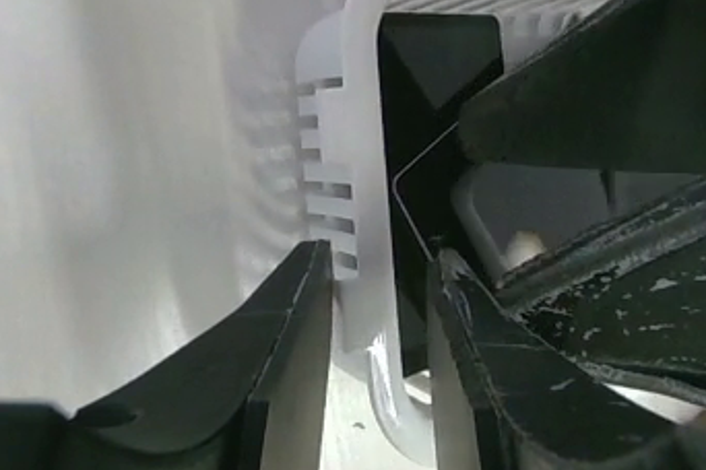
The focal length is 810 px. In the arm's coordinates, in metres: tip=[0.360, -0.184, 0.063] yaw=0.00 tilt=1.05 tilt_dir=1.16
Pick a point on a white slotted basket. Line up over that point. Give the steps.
White slotted basket: pixel (339, 83)
Going straight down, the gripper lands at: (374, 269)
Offset right in the picture ≈ 0.002 m
Offset up in the picture ≈ 0.037 m
Picture right, in the arm's axes = (cos(yaw), sin(yaw)) = (cos(0.00), sin(0.00)) = (1.000, 0.000)
Picture up, in the arm's axes = (-sin(yaw), cos(yaw)) = (0.000, 1.000)
Move = offset right * picture right + offset up * picture up = 0.002 * (1.000, 0.000) + 0.037 * (0.000, 1.000) = (0.002, 0.037) m
Target = tip + move = (0.360, -0.184) + (0.002, 0.037) = (0.362, -0.147) m
Length of the move = sqrt(0.002^2 + 0.037^2) = 0.037 m
Already lined up (within 0.02 m)? 0.037 >= 0.02, so no
